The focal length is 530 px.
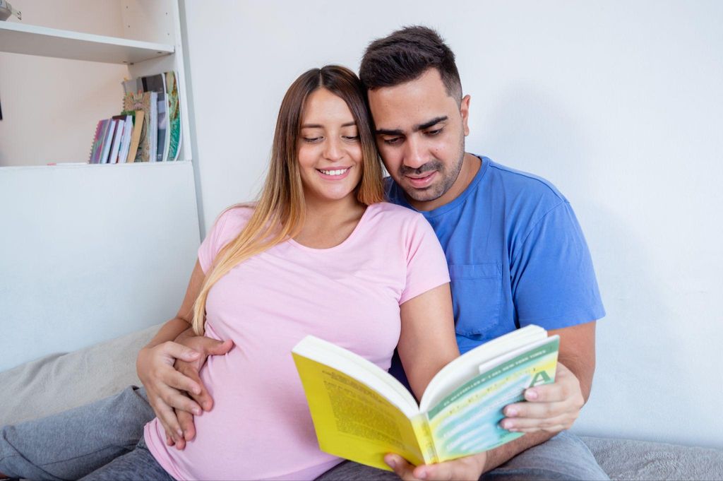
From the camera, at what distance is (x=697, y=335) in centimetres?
119

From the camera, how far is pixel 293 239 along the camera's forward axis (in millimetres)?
1135

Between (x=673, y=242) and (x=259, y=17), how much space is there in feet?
4.67

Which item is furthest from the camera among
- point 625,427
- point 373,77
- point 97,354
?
point 97,354

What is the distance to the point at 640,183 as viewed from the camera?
1193 millimetres

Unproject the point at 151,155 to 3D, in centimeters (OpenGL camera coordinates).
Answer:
(-76, 31, -191)

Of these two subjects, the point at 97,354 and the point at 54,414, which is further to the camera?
the point at 97,354

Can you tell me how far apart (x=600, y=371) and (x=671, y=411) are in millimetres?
171

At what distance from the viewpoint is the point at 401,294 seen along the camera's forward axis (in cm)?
100

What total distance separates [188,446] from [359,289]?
1.37 ft

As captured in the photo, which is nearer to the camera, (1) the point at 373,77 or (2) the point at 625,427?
(1) the point at 373,77

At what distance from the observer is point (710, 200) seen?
3.70ft

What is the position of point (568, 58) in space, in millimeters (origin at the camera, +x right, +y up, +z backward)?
(480, 422, -1219)

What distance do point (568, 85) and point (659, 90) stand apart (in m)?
0.19

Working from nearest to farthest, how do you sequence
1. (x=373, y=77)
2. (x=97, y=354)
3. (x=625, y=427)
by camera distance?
(x=373, y=77)
(x=625, y=427)
(x=97, y=354)

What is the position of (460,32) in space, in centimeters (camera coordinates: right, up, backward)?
(25, 53, -135)

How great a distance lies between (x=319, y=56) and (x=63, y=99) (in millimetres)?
1537

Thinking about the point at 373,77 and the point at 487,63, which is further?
the point at 487,63

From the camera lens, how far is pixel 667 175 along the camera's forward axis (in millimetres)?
1163

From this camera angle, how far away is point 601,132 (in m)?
1.21

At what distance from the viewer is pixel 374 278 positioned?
100 cm

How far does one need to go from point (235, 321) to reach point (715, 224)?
3.38 feet

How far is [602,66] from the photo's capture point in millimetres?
1188
